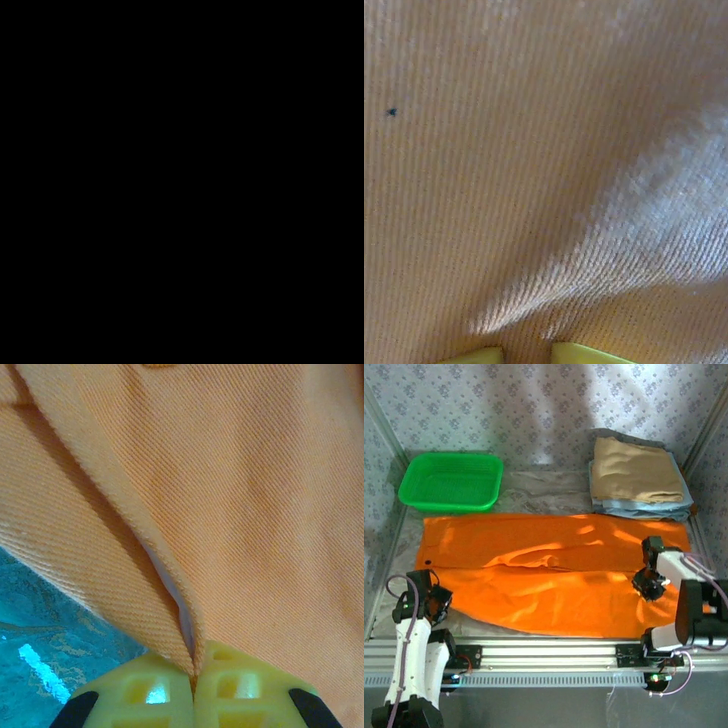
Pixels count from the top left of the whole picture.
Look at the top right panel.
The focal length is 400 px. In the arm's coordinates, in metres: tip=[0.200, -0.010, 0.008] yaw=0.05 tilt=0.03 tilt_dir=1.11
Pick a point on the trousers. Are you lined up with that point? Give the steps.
Trousers: at (500, 172)
Going straight down, the gripper lands at: (526, 362)
Gap right in the image ≈ -0.004 m
Gap up in the image ≈ 0.047 m
Image right, in the arm's axes = (cos(yaw), sin(yaw)) = (cos(0.05), sin(0.05)) = (0.999, 0.050)
Image up, in the arm's axes = (-sin(yaw), cos(yaw)) = (-0.050, 0.999)
Move = gap right × image right + gap up × image up = -0.004 × (0.999, 0.050) + 0.047 × (-0.050, 0.999) = (-0.006, 0.047) m
Goal = tip + move = (0.200, -0.010) + (-0.006, 0.047) = (0.194, 0.037) m
Distance to move = √((-0.006)² + 0.047²) = 0.047 m
Lined up (within 0.02 m)? 0.047 ≥ 0.02, so no
